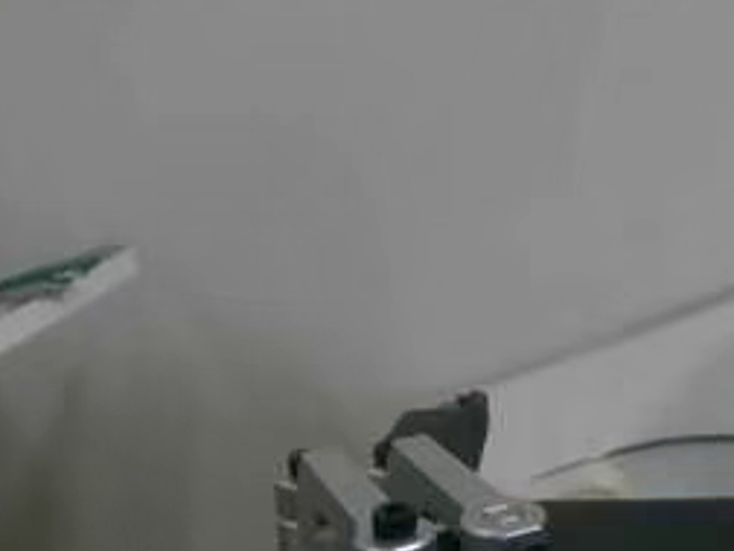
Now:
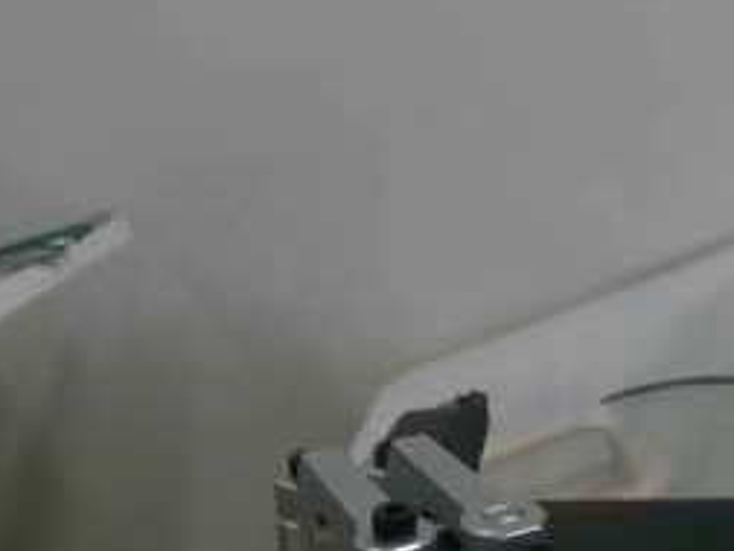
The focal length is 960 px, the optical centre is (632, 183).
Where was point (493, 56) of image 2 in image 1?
[510, 97]
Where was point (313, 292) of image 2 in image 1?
[320, 330]
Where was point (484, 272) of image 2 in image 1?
[494, 314]
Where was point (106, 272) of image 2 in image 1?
[113, 303]
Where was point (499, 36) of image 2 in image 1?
[516, 77]
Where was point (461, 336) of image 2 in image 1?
[469, 379]
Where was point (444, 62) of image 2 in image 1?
[460, 101]
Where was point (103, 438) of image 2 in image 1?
[103, 471]
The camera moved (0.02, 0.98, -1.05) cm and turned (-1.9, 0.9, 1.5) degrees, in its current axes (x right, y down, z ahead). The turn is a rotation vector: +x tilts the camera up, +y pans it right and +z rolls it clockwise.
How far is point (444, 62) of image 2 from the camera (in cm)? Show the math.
In image 1: (460, 101)
Lens distortion: small
With the camera's turn undone = (460, 101) rotated by (1.9, -0.9, -1.5) degrees = (441, 73)
Disparity in y = 73 - 62 = 11 px
Pixels from centre = 73 - 183 = -110 px
Depth = (focal length * move down - pixels from centre * move ahead) / disparity = (960 * 0.98 - (-110) * (-1.05)) / 11 = (940.8 - 115.5) / 11 = 825.3 / 11 = 75.0 cm
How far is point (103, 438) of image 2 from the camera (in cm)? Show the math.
In image 1: (103, 471)
Lens distortion: small
With the camera's turn undone = (103, 471) rotated by (1.9, -0.9, -1.5) degrees = (96, 453)
Disparity in y = 453 - 438 = 15 px
Pixels from centre = 453 - 183 = 270 px
Depth = (focal length * move down - pixels from centre * move ahead) / disparity = (960 * 0.98 - 270 * (-1.05)) / 15 = (940.8 - (-283.5)) / 15 = 1224.3 / 15 = 81.6 cm
